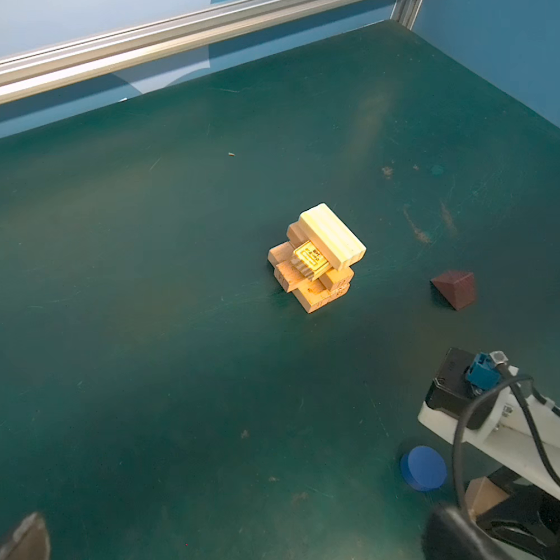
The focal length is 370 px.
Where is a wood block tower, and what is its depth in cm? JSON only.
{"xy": [318, 253], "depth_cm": 34.0}
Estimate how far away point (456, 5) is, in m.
0.65
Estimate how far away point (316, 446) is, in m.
0.31
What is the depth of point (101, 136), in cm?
48.4
